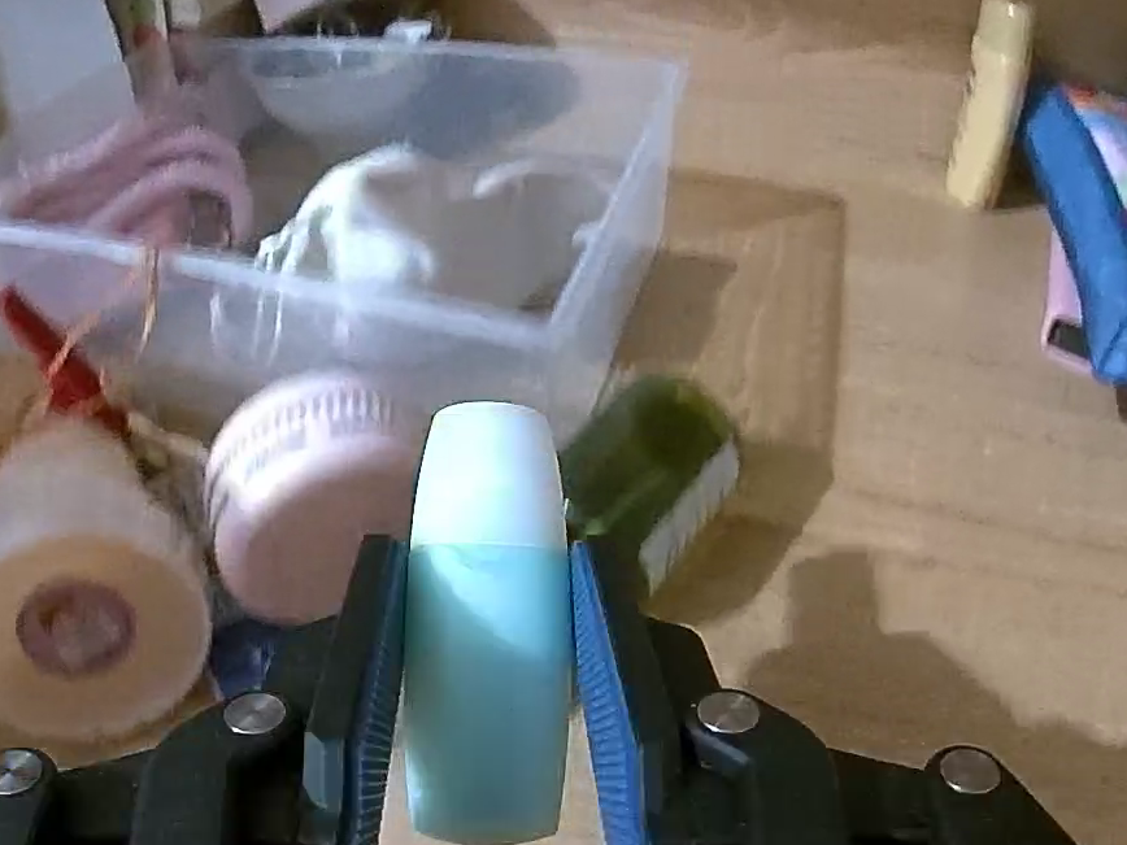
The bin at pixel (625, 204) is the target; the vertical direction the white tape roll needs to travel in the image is up.
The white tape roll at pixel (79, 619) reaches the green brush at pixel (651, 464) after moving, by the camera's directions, 0.131 meters to the right, 0.034 meters up and 0.030 meters forward.
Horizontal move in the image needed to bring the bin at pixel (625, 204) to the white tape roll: left.
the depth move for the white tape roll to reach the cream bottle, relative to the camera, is farther
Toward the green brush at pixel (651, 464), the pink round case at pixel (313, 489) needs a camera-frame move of 0.075 meters to the right, 0.002 meters up and 0.025 meters forward.
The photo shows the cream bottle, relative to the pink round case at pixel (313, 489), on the right.
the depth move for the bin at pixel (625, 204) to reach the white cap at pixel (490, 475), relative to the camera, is closer
